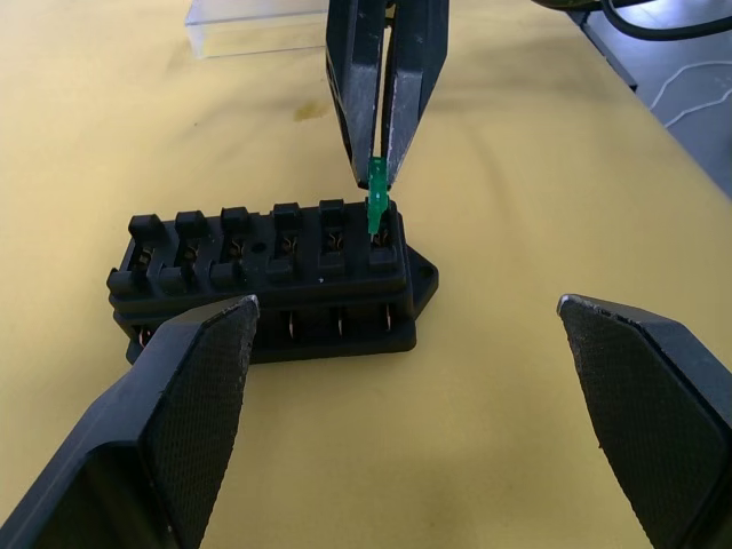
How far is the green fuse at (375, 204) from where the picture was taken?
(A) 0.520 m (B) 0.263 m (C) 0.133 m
(C) 0.133 m
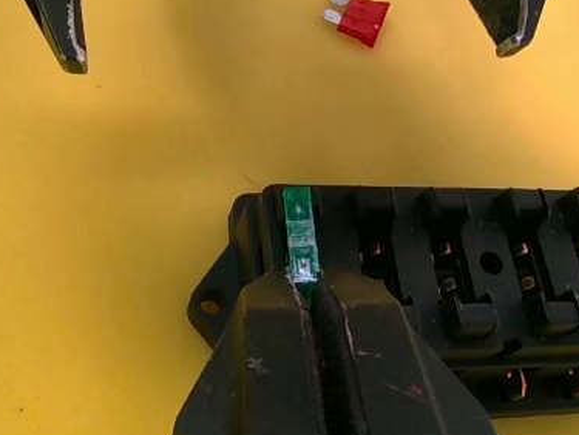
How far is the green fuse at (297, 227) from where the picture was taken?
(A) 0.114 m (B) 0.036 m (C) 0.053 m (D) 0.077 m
(A) 0.114 m
